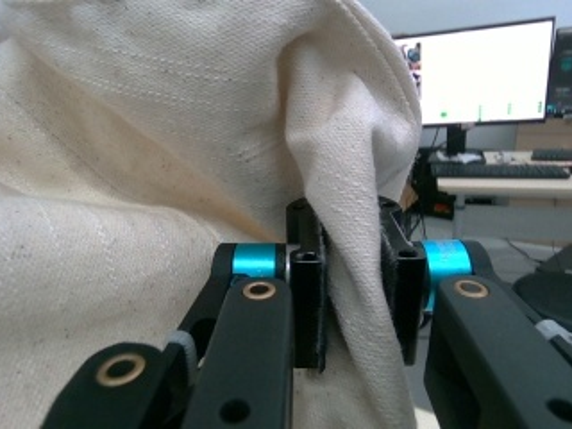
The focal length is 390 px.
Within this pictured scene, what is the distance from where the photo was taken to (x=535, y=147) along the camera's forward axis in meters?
2.10

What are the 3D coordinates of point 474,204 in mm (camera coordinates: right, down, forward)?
(837, -43, 1689)

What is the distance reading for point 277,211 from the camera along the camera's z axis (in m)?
0.14

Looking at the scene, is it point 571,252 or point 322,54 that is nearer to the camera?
point 322,54

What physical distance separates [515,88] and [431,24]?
147.7 cm

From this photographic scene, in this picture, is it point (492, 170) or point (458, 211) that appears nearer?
point (492, 170)

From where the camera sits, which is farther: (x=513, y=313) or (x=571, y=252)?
(x=571, y=252)

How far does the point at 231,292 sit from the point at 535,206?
191.8cm

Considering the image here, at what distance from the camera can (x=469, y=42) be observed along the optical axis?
1.43m

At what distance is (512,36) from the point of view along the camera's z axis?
137.4 centimetres

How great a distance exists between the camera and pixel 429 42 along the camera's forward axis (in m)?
1.48

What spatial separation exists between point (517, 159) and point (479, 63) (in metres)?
0.41

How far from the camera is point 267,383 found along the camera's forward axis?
0.169ft

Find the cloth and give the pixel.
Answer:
(143, 179)

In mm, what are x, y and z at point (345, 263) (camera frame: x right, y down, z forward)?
(13, 11, 87)

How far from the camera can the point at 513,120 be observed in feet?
4.79

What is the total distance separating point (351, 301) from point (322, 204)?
0.90 inches

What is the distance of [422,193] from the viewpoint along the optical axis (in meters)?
2.74
